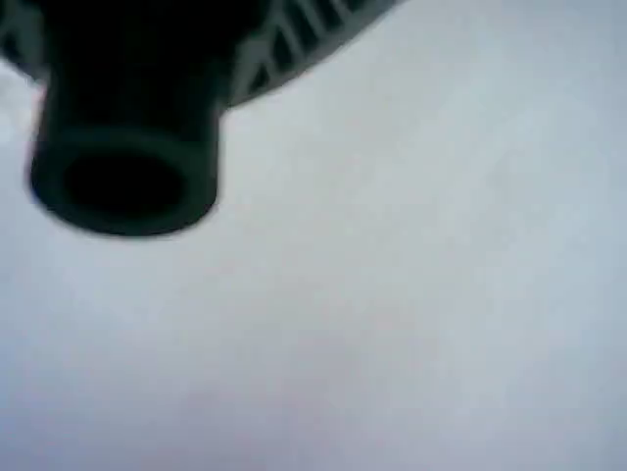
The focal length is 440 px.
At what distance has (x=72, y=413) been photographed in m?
0.260

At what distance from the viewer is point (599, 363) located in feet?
0.907

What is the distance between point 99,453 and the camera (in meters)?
0.259

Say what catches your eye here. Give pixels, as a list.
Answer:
- sleeve (123, 172)

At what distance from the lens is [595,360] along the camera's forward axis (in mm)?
276

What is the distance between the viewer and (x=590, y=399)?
0.276 meters

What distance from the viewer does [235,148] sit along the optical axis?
10.38 inches

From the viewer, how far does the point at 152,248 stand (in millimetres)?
262
